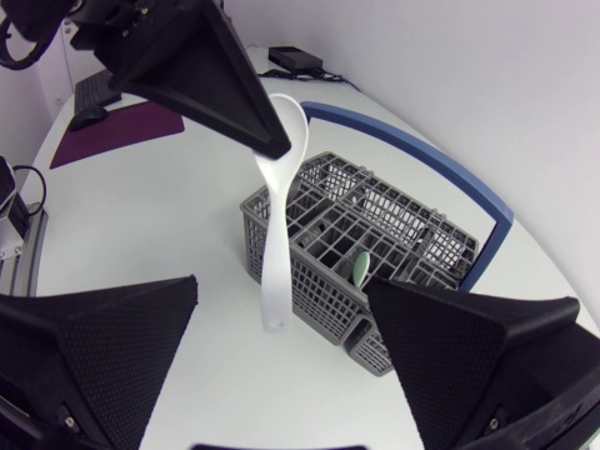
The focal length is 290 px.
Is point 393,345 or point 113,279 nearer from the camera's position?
point 393,345

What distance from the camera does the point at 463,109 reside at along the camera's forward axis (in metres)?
0.56

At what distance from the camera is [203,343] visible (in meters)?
0.29

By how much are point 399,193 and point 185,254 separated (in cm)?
28.4

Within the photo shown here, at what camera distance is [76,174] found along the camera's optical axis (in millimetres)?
451

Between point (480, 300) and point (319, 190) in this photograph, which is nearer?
point (480, 300)

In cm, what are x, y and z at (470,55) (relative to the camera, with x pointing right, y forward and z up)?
(39.3, 47.3, 37.4)

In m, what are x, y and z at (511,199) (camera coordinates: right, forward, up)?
(0.480, 0.511, 0.050)

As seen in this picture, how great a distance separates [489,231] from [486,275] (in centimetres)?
11.5

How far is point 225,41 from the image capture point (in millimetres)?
86

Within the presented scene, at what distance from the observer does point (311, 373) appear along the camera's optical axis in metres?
0.28

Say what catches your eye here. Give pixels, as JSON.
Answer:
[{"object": "white spoon", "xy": [270, 238]}]

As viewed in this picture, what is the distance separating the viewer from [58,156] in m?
0.48

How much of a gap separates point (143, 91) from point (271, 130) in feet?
0.19

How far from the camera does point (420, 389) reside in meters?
0.07

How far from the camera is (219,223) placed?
0.41m

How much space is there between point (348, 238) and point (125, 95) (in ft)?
2.90

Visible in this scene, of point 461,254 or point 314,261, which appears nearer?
point 314,261
